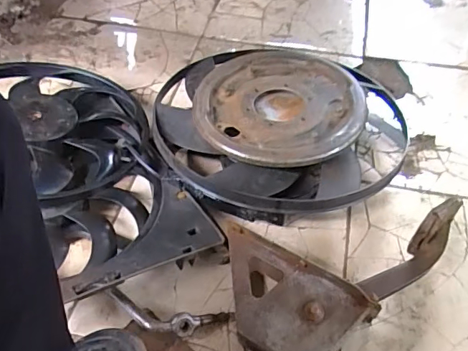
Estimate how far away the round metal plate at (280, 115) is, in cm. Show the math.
Opposite edges: (191, 108), (367, 108)
Physical size ≈ 31.3 cm
Size in pixels = 367 - 191 = 176 px
Focal length ≈ 460 px
Depth = focal length · physical size / size in pixels = 460 · 31.3 / 176 = 81.8 cm
